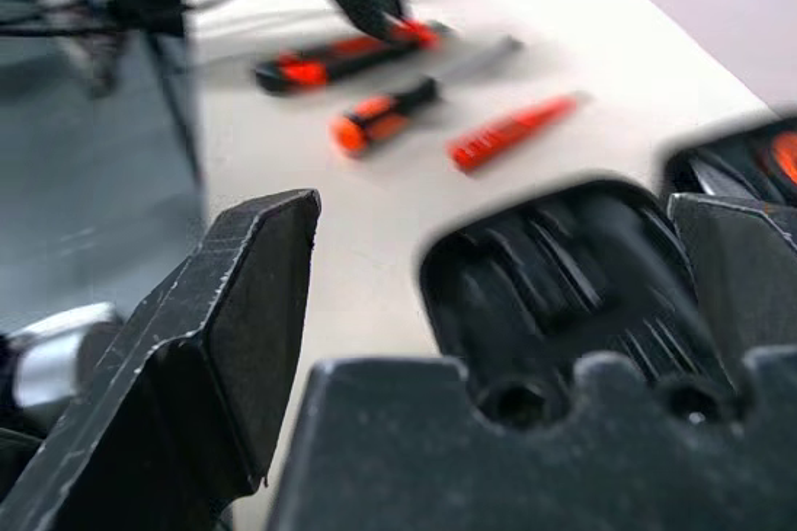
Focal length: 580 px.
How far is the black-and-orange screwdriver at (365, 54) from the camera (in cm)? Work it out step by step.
Physical size ≈ 14.7 cm
Edge pixels: (258, 82), (446, 33)
Size in pixels = sqrt((446 - 258)^2 + (82 - 33)^2) = 194 px
Depth = focal length * physical size / size in pixels = 580 * 14.7 / 194 = 43.9 cm
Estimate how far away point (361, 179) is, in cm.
34.8
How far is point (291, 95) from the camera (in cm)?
40.4
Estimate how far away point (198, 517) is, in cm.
6.4
